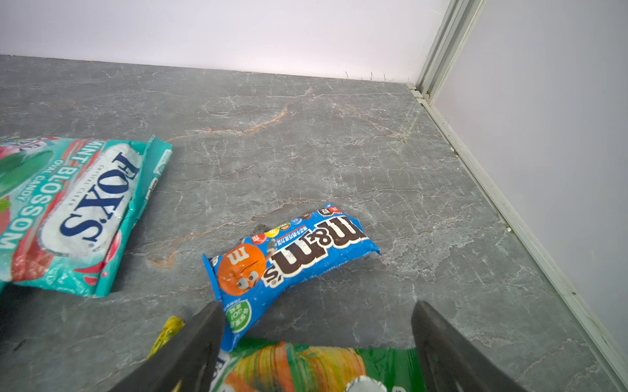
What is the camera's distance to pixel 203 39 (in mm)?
358

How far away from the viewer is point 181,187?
0.206 metres

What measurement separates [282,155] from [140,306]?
16.8cm

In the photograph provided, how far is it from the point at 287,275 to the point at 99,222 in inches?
5.41

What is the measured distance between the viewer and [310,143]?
0.877 ft

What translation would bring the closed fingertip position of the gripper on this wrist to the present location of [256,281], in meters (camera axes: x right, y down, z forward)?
(-0.037, 0.005, 0.045)

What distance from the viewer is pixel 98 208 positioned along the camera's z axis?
0.155m

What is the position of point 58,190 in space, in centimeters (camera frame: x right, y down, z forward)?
(-17.8, 0.1, 15.1)

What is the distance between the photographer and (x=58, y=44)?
34.1 cm

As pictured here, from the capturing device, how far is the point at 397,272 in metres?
0.178

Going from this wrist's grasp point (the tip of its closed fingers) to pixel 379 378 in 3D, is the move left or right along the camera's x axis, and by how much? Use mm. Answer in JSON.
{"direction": "right", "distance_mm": 36}

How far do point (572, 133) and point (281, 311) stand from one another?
0.336 meters

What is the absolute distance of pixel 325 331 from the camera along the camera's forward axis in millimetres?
147

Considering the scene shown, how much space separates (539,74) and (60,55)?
682mm

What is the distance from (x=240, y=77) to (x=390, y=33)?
268 mm

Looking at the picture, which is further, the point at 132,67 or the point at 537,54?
the point at 132,67

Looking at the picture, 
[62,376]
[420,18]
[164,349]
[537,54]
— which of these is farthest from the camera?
[420,18]

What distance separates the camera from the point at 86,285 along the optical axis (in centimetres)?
13.3

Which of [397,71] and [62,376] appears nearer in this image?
[62,376]

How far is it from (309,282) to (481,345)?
0.413ft

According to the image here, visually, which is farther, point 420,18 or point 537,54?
point 420,18

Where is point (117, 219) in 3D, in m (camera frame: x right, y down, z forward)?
(-0.146, 0.021, 0.160)

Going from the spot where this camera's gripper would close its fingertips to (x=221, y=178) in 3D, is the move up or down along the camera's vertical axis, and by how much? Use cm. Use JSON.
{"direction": "up", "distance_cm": 6.0}

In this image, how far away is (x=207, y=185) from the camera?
8.29 inches

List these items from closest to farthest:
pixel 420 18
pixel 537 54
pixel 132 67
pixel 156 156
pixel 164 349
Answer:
1. pixel 164 349
2. pixel 156 156
3. pixel 537 54
4. pixel 132 67
5. pixel 420 18

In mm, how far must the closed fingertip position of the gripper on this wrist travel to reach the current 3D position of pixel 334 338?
67

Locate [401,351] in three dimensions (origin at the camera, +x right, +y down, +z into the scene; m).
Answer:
(0.053, 0.097, 0.139)
